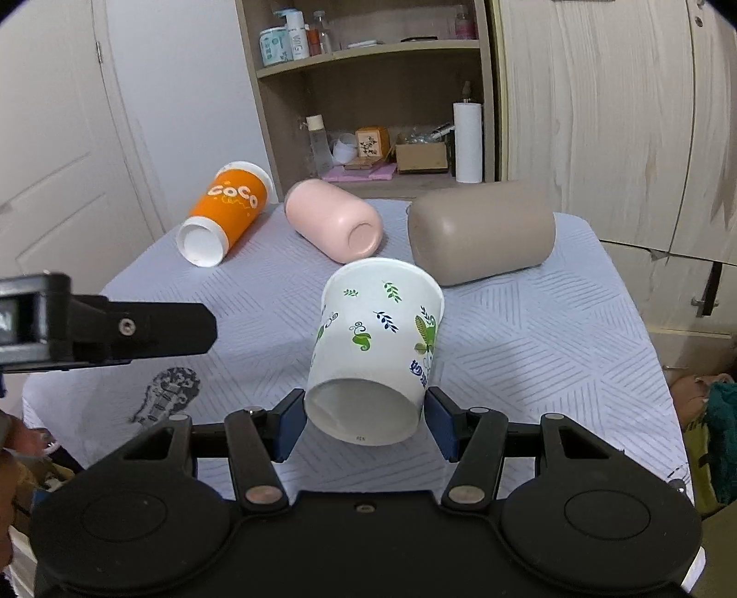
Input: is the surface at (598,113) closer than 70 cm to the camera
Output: Yes.
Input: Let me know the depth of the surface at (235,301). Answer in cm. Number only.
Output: 28.6
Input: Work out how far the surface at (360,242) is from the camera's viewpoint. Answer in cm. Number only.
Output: 28.4
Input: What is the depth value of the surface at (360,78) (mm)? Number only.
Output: 736
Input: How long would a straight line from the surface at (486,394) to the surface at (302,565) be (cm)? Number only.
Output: 16.1
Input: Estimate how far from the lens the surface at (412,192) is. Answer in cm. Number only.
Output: 65.5
